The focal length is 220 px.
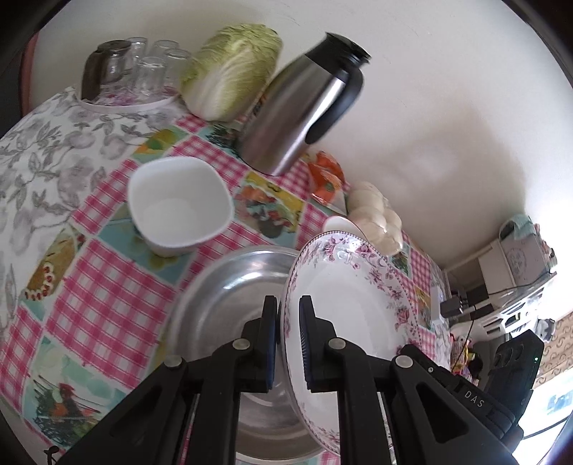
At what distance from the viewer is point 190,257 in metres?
0.24

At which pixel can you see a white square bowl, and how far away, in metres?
(179, 204), 0.262 metres

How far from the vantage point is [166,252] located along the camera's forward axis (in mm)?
207

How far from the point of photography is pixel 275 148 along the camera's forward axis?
0.34m

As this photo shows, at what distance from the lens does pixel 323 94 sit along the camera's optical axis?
264mm

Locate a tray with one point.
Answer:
(132, 108)

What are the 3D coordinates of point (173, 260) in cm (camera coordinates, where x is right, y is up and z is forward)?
(-13.0, -1.7, 23.1)

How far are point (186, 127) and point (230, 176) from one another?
14.2 cm

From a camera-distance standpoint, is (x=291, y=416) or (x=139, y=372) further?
(x=291, y=416)

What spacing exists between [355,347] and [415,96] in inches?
21.55

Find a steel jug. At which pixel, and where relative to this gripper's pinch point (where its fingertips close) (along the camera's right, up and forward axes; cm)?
(304,107), offset (2.9, 24.3, 15.2)

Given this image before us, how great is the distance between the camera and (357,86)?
0.21 m

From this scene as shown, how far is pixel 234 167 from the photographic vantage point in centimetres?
35.0

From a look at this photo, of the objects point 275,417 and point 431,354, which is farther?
point 431,354

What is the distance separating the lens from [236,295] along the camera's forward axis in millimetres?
221

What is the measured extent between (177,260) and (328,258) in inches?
6.70

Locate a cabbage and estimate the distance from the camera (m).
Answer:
[233, 68], 0.252 m

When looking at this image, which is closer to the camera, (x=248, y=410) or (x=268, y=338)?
(x=268, y=338)

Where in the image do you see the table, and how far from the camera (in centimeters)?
(107, 286), 17.3 centimeters

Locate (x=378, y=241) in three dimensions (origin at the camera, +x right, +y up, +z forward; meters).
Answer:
(0.193, 0.010, 0.431)

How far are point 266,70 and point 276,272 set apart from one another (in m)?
0.32

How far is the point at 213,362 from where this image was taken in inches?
2.63

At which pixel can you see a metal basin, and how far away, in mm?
(229,297), 216 mm
